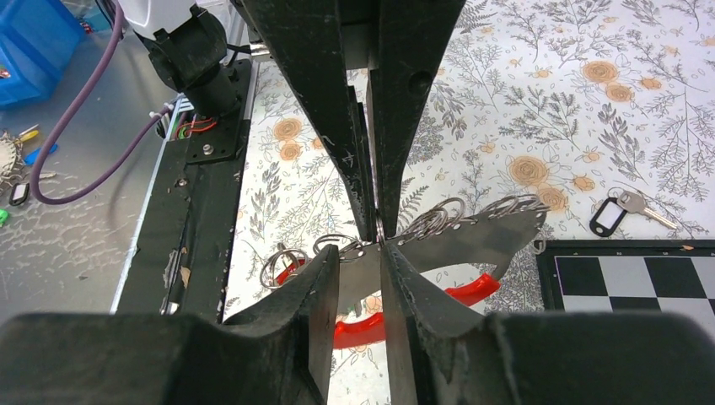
Query: So which is further, the surface at x=163, y=70 or the black tag at x=615, y=210?
Result: the surface at x=163, y=70
Query: I'd like the distance from the camera to the surface at x=518, y=51.
Result: 493 mm
Query: Quick one: depth of the surface at x=369, y=226?
Result: 158 mm
Query: Tell me the distance between the black tag at x=615, y=210 and the surface at x=284, y=63.
Result: 375 mm
Query: Let me know whether the surface at x=343, y=40 is farther from the camera than 250 mm.
Result: no
Query: distance from camera to the surface at x=314, y=106?
Result: 115 mm
Query: From this vantage point, how far off is the surface at x=535, y=349?
Result: 32 mm
Query: How far away does the surface at x=284, y=63 sit from the point where this was shot?
Result: 100 mm
